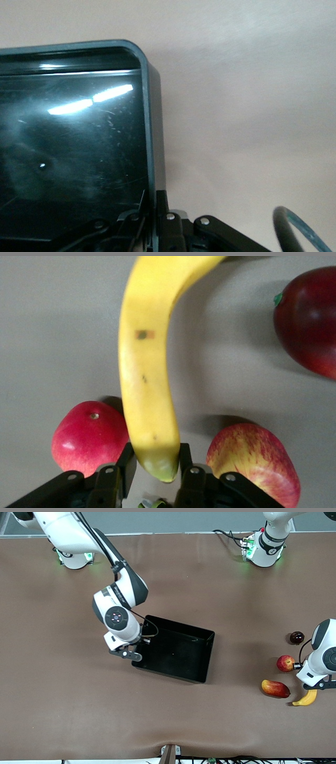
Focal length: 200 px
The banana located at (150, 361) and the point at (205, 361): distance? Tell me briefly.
The distance of the banana located at (150, 361) from the point at (205, 361) is about 90 mm.
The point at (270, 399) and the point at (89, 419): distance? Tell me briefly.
From the point at (270, 399) to the point at (89, 419) it is 171 mm.
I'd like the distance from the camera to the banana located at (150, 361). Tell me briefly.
The banana located at (150, 361) lies at roughly 117 mm from the camera.
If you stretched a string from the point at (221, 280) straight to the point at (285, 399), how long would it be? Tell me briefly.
The distance of the point at (221, 280) from the point at (285, 399) is about 119 mm.
